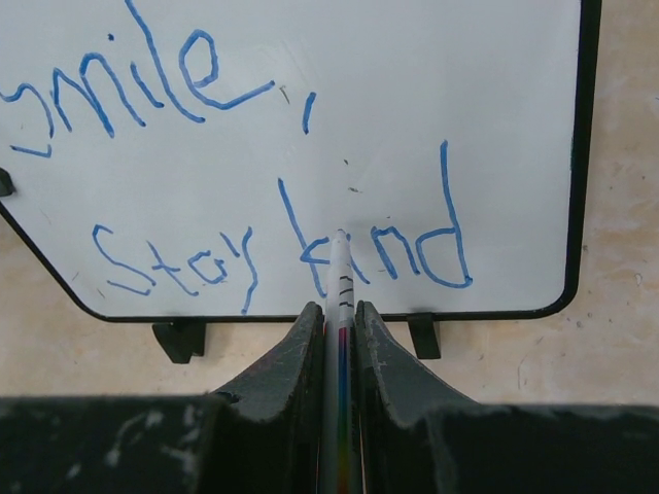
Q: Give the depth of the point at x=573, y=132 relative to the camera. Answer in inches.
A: 6.1 in
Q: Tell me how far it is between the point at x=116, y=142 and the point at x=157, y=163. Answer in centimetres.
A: 2.0 cm
